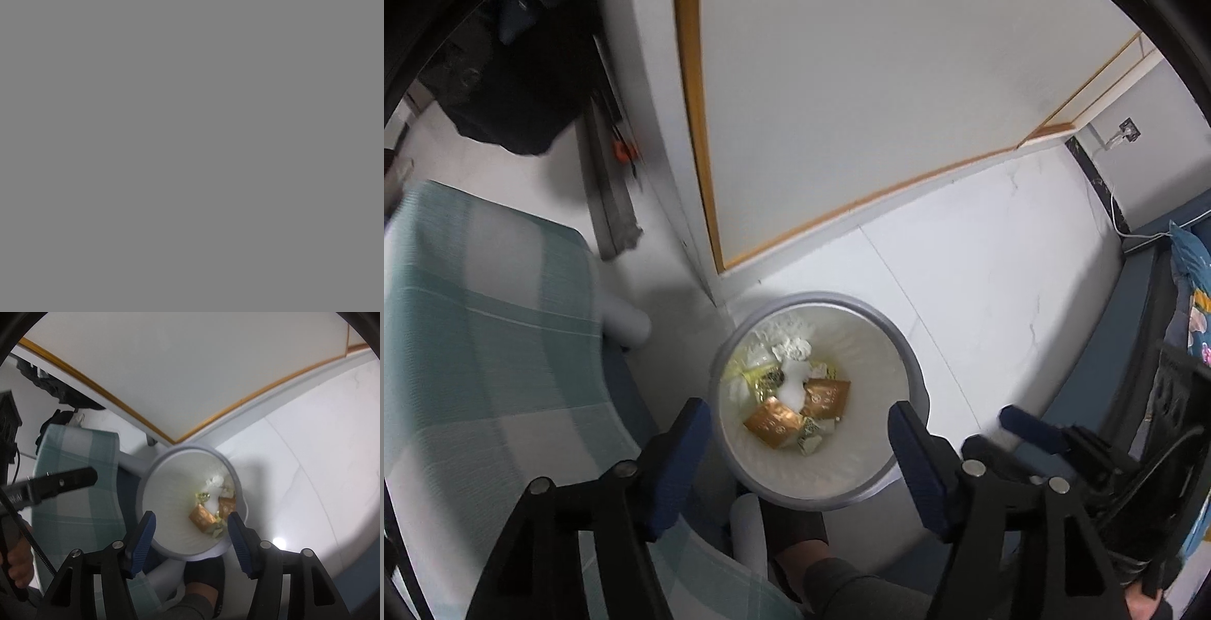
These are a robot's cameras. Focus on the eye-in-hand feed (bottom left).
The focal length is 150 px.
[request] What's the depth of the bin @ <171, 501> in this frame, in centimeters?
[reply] 35.6 cm
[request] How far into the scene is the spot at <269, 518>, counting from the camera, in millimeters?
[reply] 359 mm
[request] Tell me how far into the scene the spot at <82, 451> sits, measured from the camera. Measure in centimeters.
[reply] 28.7 cm
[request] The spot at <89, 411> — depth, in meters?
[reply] 1.370 m
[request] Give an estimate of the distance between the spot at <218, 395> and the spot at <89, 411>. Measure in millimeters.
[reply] 1664 mm
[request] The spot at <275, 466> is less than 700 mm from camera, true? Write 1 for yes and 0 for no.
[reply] 1
